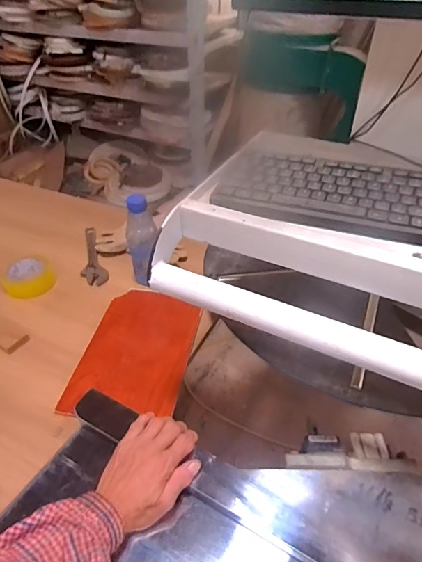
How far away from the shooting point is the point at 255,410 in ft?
5.009

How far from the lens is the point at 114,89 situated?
88.82 inches

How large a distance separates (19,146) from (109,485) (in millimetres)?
2647

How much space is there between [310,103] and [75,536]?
1.881m

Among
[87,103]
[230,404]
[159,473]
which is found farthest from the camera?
[87,103]

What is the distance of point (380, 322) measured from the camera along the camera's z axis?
2.307 feet

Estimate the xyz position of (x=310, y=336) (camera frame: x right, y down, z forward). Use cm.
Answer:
(10.7, 6.1, 43.4)

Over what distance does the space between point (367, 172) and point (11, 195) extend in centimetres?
125.4

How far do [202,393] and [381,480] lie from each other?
1153 millimetres

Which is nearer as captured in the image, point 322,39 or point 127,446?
point 127,446

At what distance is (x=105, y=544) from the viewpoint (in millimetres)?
396

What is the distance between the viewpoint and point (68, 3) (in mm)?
2066

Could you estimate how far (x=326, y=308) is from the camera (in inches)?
29.44

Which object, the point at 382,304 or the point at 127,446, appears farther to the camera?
the point at 382,304

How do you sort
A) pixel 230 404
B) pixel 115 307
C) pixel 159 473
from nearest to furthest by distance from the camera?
pixel 159 473 → pixel 115 307 → pixel 230 404

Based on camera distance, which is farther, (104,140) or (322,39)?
(104,140)

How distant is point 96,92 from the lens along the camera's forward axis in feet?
7.731

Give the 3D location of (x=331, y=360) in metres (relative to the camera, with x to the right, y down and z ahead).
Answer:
(0.195, 0.131, 0.655)

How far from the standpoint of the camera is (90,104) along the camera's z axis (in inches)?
96.49

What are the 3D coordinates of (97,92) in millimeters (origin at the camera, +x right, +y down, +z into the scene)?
(-640, -1056, 2339)

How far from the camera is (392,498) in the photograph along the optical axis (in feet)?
1.522

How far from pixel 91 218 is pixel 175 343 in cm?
90.3

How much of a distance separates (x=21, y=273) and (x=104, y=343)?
0.979ft
